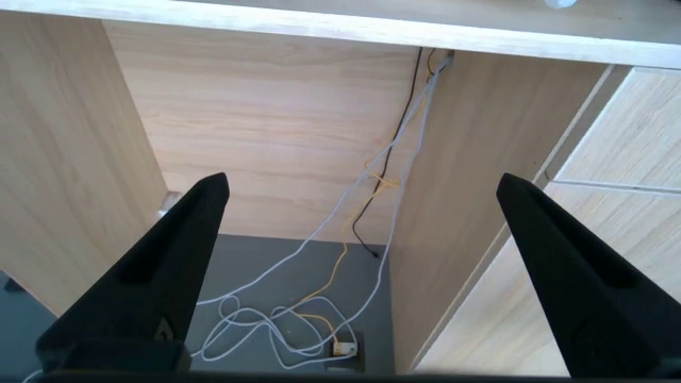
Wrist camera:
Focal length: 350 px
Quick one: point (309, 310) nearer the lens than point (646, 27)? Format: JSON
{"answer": false}
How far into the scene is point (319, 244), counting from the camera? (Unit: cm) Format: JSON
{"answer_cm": 125.6}
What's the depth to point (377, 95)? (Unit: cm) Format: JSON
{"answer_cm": 85.1}
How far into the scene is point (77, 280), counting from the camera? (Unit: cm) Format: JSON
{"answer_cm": 75.6}
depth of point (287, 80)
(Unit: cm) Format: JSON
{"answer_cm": 83.5}
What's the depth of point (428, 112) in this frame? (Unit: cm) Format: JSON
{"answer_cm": 84.8}
